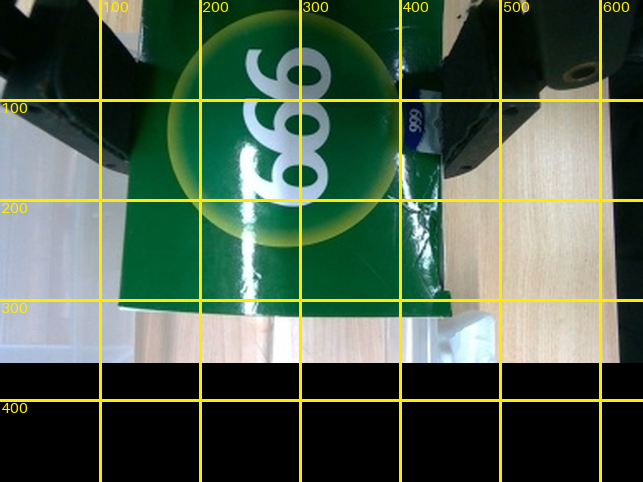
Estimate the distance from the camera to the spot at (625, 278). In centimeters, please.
25.6 cm

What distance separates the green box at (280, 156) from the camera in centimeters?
8.0 cm

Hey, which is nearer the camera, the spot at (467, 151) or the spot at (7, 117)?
The spot at (467, 151)

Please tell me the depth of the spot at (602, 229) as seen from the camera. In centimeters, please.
23.1 cm

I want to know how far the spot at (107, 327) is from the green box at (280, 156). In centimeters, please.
24.1 cm

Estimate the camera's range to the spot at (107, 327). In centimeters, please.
24.6 cm

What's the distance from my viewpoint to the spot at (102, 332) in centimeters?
24.6 cm

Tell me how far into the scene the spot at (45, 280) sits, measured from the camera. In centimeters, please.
25.1 cm

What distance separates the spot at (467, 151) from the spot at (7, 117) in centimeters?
31.8 cm

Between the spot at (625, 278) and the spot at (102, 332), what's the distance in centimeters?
37.5 cm

